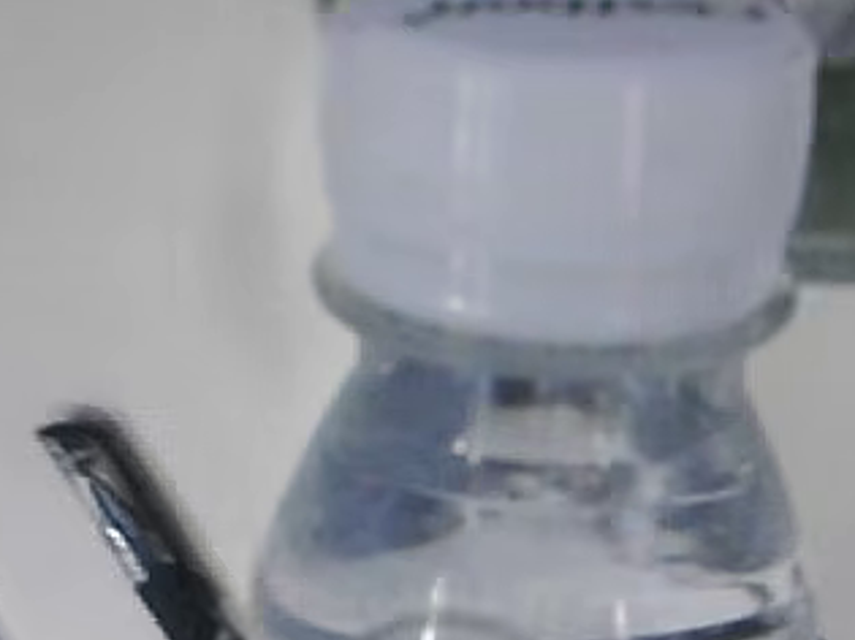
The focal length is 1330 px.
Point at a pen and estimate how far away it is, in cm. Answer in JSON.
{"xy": [85, 446], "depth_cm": 28.7}
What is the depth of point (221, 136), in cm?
27.4
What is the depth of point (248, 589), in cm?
29.0
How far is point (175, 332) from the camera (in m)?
0.284
